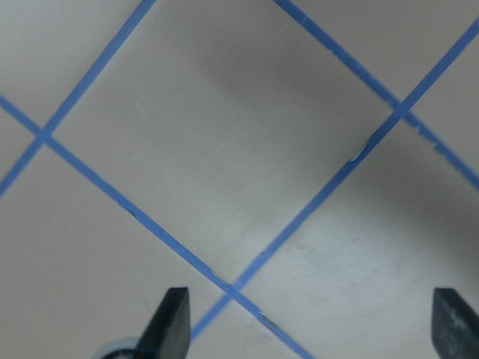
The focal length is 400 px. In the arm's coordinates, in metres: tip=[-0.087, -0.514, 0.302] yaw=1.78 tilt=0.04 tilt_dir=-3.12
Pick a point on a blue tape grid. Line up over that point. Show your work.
Blue tape grid: pixel (401, 107)
Where the gripper would land: (289, 192)
Error right in the image ~ 0.111 m
Error up in the image ~ 0.084 m
Image right, in the arm's axes = (cos(yaw), sin(yaw)) = (cos(1.78), sin(1.78)) = (-0.208, 0.978)
Image up, in the arm's axes = (-sin(yaw), cos(yaw)) = (-0.978, -0.208)
Move = error right * image right + error up * image up = 0.111 * (-0.208, 0.978) + 0.084 * (-0.978, -0.208) = (-0.105, 0.091) m
Target = tip + move = (-0.087, -0.514) + (-0.105, 0.091) = (-0.192, -0.423) m
Length of the move = sqrt((-0.105)**2 + 0.091**2) = 0.139 m
Lined up before moving (within 0.02 m)? 0.139 >= 0.02, so no
